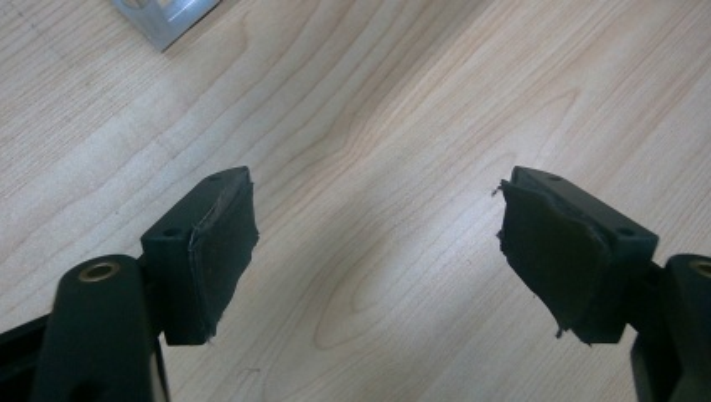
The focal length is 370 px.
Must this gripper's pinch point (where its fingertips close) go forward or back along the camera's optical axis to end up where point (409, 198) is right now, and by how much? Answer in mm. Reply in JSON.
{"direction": "forward", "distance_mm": 54}

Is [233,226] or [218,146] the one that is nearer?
[233,226]

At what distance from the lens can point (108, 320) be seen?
61 millimetres

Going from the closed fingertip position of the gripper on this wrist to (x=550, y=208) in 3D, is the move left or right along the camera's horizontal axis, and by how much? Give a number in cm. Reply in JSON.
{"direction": "right", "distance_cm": 2.7}

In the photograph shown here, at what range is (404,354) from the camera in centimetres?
15.8

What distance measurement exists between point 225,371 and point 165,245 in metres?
0.099

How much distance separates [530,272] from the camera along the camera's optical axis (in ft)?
0.251

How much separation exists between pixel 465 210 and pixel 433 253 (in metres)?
0.025

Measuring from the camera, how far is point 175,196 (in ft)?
0.504

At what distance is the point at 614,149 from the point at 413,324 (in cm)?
13.3

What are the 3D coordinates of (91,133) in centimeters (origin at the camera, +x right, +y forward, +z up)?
(-11.2, 15.2, 2.9)

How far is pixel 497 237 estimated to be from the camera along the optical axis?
168mm

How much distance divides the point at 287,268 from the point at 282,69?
8.9 cm

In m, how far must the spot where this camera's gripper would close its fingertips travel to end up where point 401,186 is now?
0.056

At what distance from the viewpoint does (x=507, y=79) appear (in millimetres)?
178

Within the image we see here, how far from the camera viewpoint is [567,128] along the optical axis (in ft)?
0.586

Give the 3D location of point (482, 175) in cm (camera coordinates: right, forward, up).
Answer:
(5.9, 17.1, 1.2)

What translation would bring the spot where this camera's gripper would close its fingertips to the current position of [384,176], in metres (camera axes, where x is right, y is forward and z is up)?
(0.003, 0.053, 0.013)

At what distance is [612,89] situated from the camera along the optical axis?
184mm

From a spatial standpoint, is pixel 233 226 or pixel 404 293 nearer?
pixel 233 226

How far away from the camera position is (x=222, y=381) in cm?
14.8

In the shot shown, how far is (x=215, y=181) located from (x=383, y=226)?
3.23 inches

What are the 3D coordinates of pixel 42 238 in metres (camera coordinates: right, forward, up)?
(-0.127, 0.146, -0.015)

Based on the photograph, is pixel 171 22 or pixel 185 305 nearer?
pixel 185 305

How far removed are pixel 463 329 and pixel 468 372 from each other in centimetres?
1.9
